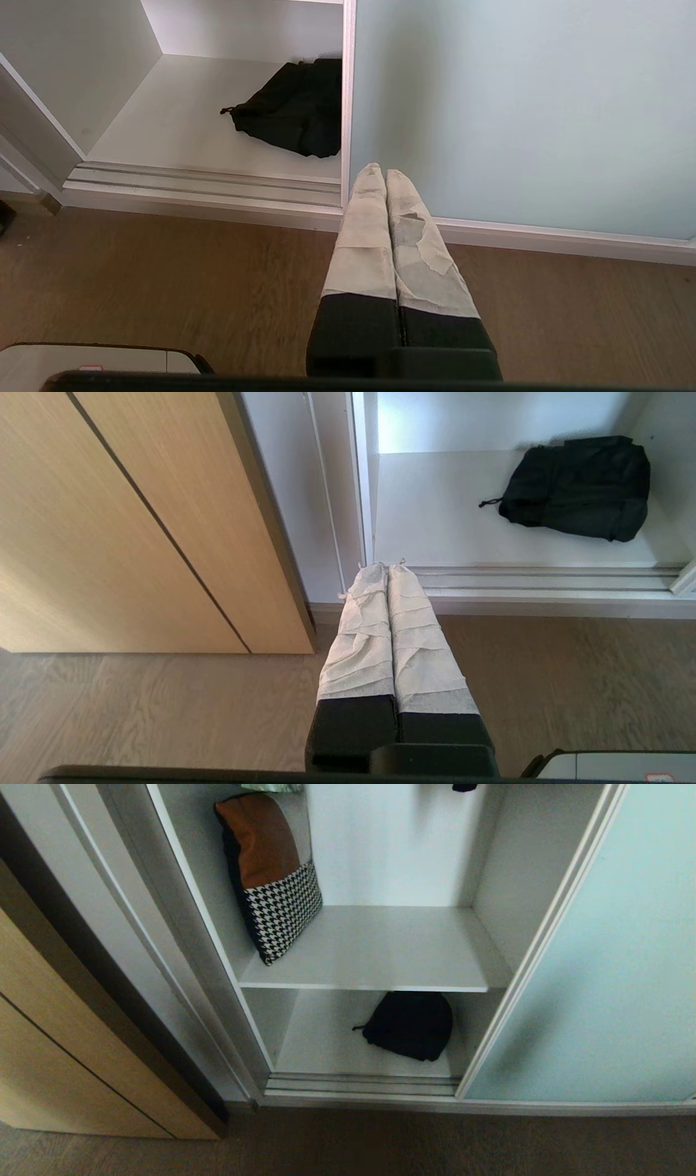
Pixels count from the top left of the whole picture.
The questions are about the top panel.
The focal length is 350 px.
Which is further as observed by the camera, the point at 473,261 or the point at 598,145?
the point at 473,261

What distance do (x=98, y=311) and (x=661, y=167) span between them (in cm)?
115.3

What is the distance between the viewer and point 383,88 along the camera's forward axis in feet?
1.786

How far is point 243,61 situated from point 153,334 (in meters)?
0.839

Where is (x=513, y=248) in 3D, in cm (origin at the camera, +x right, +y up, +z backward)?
(41.1, -12.6, -86.0)

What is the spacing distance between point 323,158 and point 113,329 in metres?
0.579

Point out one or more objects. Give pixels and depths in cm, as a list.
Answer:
- bag [293, 108]: 88.1 cm

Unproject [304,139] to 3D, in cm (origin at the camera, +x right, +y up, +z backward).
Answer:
(-9.9, 13.6, -82.7)

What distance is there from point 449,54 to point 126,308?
0.791m

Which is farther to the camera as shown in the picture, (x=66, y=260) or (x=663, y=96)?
(x=66, y=260)

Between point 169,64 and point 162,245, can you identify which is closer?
point 162,245

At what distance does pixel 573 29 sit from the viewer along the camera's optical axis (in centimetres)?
45.1

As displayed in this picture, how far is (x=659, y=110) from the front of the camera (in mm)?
543

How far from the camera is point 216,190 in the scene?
840 millimetres

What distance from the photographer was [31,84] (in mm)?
725

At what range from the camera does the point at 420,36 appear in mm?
472

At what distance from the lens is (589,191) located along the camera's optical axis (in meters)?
0.711

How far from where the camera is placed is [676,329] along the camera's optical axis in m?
0.763
